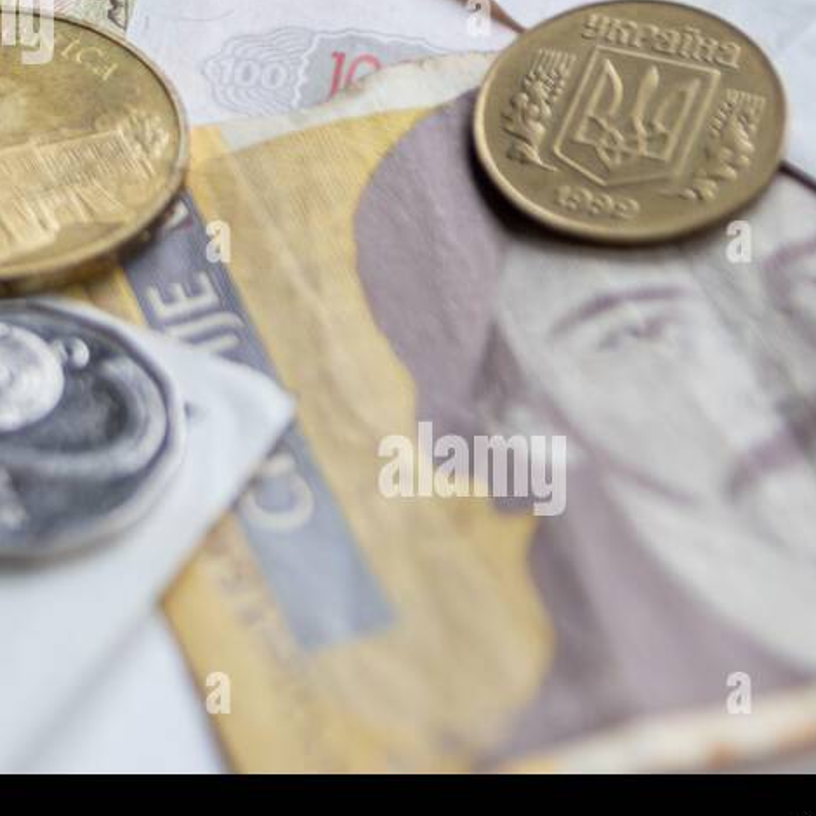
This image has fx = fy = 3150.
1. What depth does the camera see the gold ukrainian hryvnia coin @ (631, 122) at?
209 mm.
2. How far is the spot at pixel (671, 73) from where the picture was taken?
It's about 211 mm away.
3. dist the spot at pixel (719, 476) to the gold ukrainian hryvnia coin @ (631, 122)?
Approximately 26 mm.
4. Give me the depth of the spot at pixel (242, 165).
Looks like 212 mm.
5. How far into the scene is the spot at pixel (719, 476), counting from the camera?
195 mm.
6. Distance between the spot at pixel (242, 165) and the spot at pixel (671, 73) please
Around 29 mm.
